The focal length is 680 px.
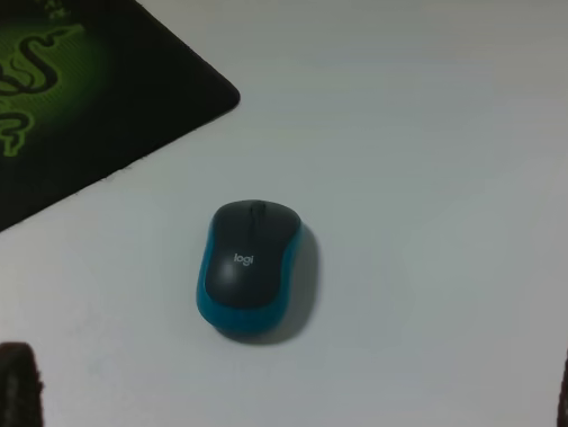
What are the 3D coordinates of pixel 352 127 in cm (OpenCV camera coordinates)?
(5.2, -6.4, 51.5)

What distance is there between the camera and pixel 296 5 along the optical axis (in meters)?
0.611

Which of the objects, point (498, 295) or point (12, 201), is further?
point (12, 201)

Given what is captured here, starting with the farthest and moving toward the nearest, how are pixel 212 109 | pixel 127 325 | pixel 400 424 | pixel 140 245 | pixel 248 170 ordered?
pixel 212 109 > pixel 248 170 > pixel 140 245 > pixel 127 325 > pixel 400 424

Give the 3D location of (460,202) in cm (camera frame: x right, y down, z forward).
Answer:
(12.1, -0.8, 47.0)

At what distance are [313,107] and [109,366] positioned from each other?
249 millimetres

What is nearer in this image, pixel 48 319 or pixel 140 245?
pixel 48 319

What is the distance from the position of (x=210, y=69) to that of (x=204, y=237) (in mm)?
168

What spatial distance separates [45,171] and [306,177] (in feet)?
0.602

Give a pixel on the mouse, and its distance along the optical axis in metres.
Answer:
[248,269], 0.386 metres

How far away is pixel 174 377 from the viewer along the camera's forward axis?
38.8cm

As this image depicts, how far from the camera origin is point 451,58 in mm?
567

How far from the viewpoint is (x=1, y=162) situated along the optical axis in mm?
488

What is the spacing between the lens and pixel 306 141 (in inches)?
19.87

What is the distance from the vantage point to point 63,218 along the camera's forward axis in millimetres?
460

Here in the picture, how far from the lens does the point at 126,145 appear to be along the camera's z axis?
50.0cm

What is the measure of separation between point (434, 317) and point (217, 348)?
0.429ft

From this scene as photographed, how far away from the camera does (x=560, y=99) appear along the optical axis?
1.760ft
